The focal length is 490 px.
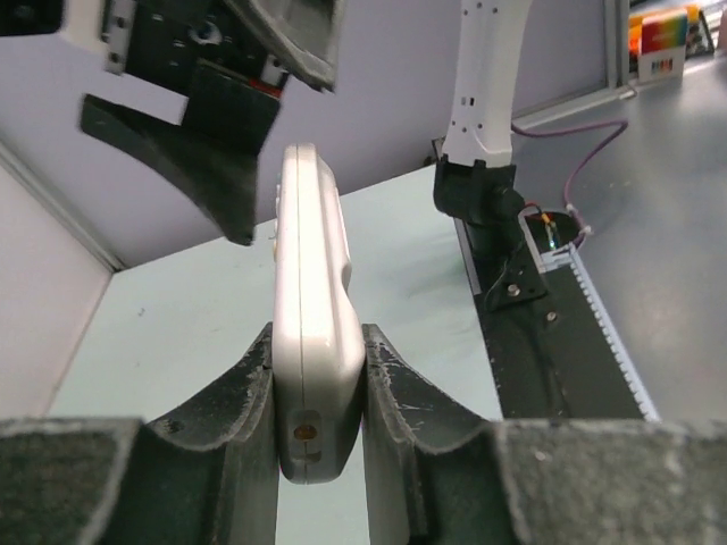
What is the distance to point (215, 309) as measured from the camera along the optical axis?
2.587 ft

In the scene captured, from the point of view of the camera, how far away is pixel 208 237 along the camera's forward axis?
1.01 m

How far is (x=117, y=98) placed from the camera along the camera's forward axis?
798 mm

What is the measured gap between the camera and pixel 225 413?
0.08m

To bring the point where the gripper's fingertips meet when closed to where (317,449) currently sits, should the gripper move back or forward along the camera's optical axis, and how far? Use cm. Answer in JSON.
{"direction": "back", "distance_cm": 4.1}

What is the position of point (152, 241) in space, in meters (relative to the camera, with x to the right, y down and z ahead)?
(-0.451, -0.067, 1.013)

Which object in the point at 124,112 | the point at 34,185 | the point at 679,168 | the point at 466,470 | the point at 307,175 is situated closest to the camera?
the point at 466,470

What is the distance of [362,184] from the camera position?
36.75 inches

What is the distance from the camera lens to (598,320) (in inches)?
20.89

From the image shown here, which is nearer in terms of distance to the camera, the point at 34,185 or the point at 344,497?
the point at 344,497

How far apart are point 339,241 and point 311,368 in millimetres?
52

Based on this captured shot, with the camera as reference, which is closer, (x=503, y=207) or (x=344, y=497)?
(x=344, y=497)

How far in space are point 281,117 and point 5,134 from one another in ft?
1.66

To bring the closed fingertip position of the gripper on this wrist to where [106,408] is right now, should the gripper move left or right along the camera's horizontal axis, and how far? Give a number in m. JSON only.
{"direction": "left", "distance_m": 0.386}

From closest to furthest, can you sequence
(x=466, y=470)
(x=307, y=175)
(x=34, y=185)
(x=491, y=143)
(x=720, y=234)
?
(x=466, y=470) → (x=307, y=175) → (x=491, y=143) → (x=720, y=234) → (x=34, y=185)

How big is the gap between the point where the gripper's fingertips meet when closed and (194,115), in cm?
18.1

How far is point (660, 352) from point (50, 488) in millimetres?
553

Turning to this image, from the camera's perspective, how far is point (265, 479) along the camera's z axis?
8.8 centimetres

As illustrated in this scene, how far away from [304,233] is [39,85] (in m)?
0.88

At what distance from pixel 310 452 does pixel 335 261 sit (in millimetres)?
50

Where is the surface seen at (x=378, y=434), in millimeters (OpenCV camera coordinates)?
(3, 31, 93)

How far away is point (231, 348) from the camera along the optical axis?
71.2 centimetres

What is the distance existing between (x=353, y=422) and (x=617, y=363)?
45.8cm

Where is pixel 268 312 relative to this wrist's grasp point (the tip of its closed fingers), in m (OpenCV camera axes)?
(-0.134, 0.042, 0.587)

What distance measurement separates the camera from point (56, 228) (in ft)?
3.05

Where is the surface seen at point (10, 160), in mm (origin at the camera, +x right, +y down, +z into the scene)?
(-650, -206, 851)

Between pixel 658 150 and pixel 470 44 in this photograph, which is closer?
pixel 470 44
